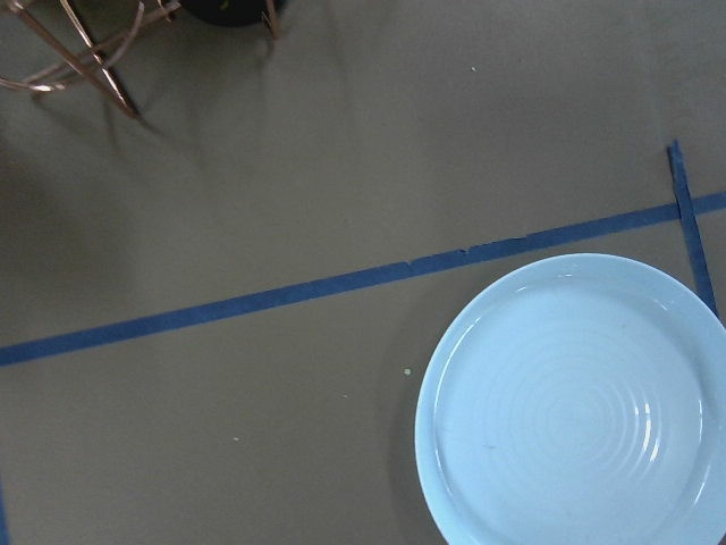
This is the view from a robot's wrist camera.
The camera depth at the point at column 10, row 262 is two hundred seventy-four millimetres.
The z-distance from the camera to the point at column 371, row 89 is two hundred ninety-five millimetres.
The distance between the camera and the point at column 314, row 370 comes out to two hundred eighty-five millimetres.
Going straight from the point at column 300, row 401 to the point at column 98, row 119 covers one hundred eighty-five millimetres.
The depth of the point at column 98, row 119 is two hundred eighty-one millimetres.
